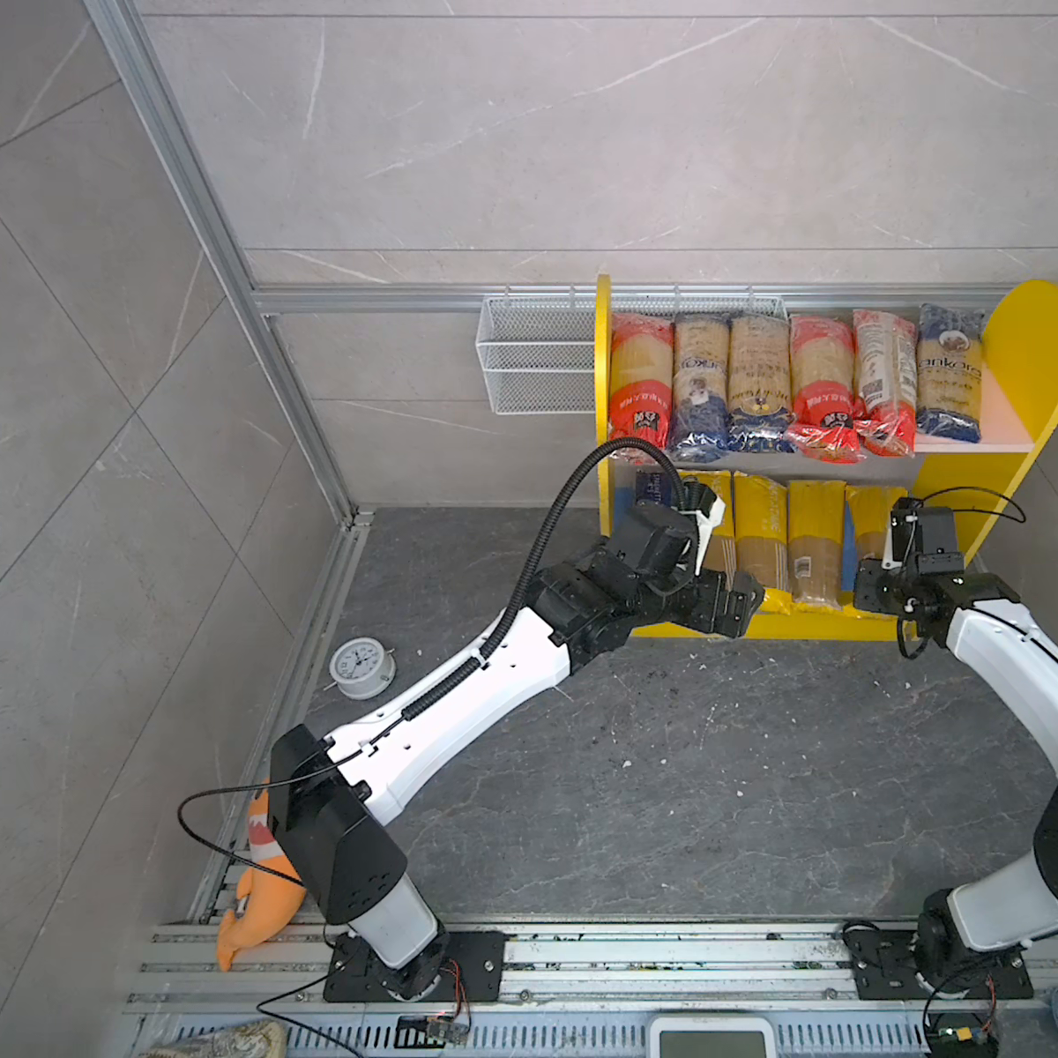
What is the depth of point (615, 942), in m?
0.78
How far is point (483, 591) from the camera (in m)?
1.11
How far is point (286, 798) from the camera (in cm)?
43.7
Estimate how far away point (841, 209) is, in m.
0.85
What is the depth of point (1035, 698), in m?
0.52
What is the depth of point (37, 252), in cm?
61.4
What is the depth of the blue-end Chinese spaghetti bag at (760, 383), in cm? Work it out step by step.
Real span ~ 7.6 cm
Endpoints: (727, 383), (793, 383)
Span in pixels = 793 - 727 = 66 px
Focal length ~ 640 px
Distance from the camera = focal length * real span / span in pixels = 640 * 7.6 / 66 = 73.7 cm
